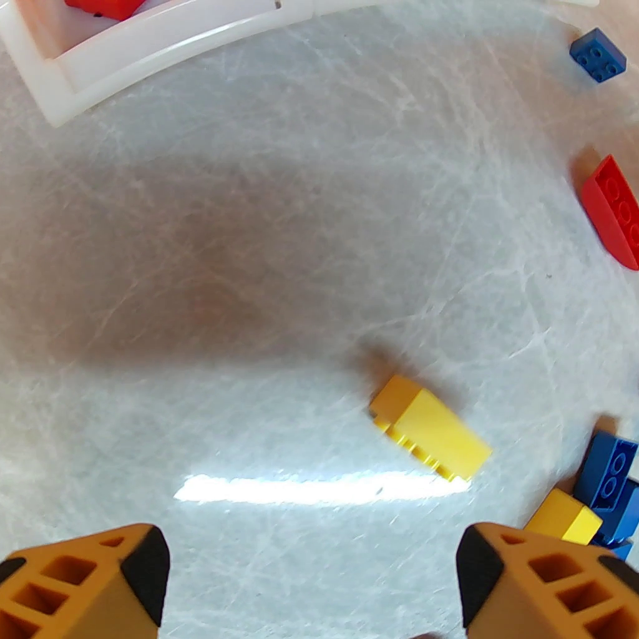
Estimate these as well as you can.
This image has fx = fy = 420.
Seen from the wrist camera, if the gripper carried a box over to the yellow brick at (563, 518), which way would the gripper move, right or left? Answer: right
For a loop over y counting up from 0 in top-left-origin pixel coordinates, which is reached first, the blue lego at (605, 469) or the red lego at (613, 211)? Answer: the red lego
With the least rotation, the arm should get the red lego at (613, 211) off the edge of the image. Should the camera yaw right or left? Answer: left
